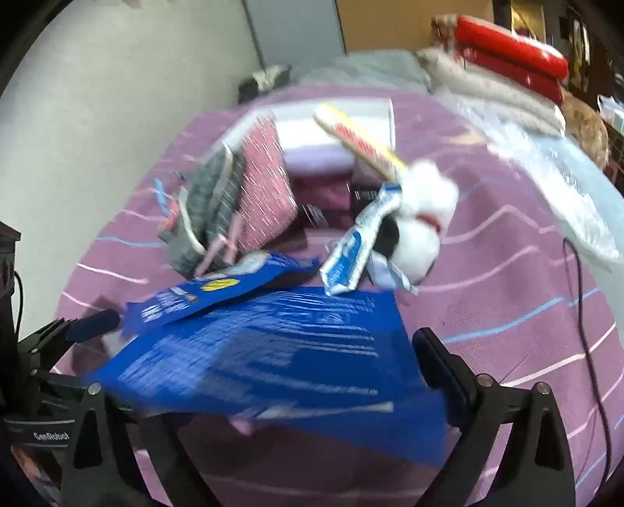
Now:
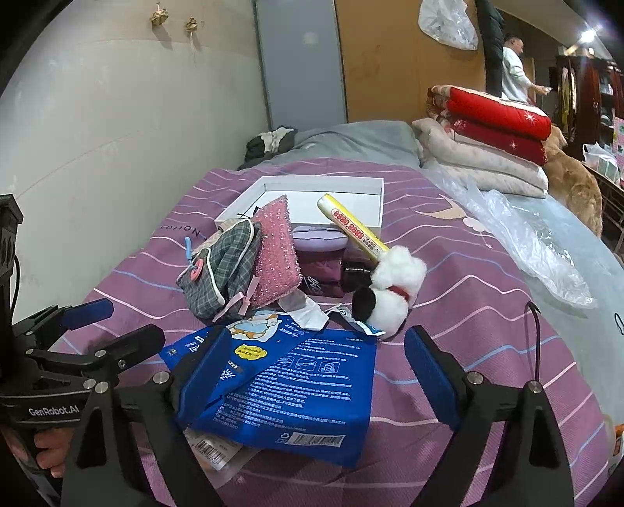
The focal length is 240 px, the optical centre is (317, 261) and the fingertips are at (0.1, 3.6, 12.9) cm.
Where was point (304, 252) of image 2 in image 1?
[301, 178]
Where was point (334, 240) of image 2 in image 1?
[338, 161]
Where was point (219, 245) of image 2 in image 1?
[193, 180]
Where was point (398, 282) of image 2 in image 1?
[427, 208]
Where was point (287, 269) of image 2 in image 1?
[278, 200]
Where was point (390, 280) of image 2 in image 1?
[417, 206]
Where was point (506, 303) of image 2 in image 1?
[545, 244]
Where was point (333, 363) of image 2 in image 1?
[338, 314]
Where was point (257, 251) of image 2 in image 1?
[239, 181]
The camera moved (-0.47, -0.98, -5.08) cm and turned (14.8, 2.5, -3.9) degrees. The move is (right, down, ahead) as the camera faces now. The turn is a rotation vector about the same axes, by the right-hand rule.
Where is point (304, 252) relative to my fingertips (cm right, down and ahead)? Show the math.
Same point in image 1: (301, 178)
Lens distortion: too large to triangulate
Estimated depth: about 25.3 cm
Right of the camera = (x - centre x) * depth / focal length = (304 - 317) * 25.3 / 240 = -1.4 cm
Down from the camera = (y - centre y) * depth / focal length = (252 - 261) * 25.3 / 240 = -0.9 cm
From the fingertips = (right, down, depth) - fingertips = (-1.4, -0.9, 25.3) - (0.1, 3.6, 12.9) = (-1.5, -4.5, 12.4) cm
If I closed now, would that point be between the fingertips? no
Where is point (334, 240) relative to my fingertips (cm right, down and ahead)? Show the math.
Same point in image 1: (338, 161)
Lens distortion: too large to triangulate
Estimated depth: about 23.2 cm
Right of the camera = (x - centre x) * depth / focal length = (334 - 317) * 23.2 / 240 = 1.6 cm
Down from the camera = (y - centre y) * depth / focal length = (240 - 261) * 23.2 / 240 = -2.0 cm
From the fingertips = (right, down, depth) - fingertips = (1.6, -2.0, 23.2) - (0.1, 3.6, 12.9) = (1.5, -5.6, 10.3) cm
If I closed now, would that point be between the fingertips? no
